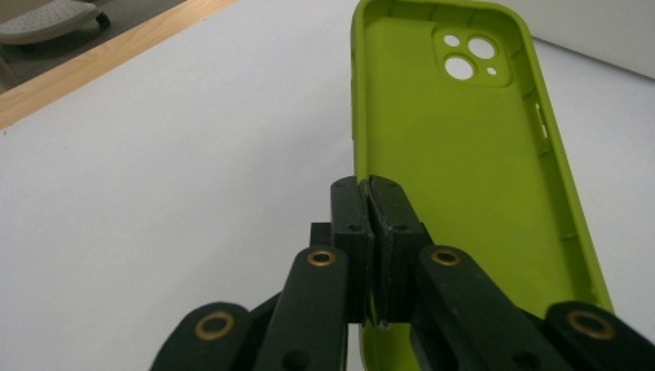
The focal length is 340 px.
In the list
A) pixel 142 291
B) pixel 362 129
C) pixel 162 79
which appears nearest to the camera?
pixel 362 129

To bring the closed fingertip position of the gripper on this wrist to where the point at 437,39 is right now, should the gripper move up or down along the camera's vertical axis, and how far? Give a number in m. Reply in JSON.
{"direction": "up", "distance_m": 0.070}

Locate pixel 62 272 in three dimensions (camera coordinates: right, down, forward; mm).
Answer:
(-169, 56, 212)

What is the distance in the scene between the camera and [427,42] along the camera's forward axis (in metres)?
0.140

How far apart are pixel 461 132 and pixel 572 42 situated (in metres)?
0.231

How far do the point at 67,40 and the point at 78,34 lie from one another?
0.180 ft

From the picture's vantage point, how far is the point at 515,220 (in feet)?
0.333

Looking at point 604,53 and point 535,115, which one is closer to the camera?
point 535,115

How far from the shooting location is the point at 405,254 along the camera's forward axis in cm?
7.4

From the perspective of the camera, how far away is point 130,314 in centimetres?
19.3

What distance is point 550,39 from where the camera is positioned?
274mm

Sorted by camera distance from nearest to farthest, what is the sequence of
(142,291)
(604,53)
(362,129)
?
(362,129) → (142,291) → (604,53)

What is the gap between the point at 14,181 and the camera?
258mm

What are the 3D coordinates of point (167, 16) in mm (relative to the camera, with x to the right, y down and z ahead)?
(-198, -209, 410)

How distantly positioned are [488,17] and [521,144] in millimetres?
64

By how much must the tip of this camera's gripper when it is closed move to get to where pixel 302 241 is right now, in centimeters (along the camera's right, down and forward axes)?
(-2.6, 2.7, 9.4)

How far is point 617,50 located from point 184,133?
0.336 meters

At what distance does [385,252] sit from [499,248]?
4.5 cm

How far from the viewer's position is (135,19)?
62.33 inches

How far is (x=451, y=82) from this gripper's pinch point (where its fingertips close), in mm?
62

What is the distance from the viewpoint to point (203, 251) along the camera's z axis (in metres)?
0.211

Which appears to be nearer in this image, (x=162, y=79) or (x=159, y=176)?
(x=159, y=176)

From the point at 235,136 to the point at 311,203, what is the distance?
88 mm

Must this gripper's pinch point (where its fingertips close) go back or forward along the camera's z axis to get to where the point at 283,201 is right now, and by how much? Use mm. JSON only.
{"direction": "forward", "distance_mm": 112}

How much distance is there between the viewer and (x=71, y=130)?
28.5 centimetres

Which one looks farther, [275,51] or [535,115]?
[275,51]

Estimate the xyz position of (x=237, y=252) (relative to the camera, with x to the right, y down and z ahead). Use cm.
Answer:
(-5.6, 4.2, 20.8)
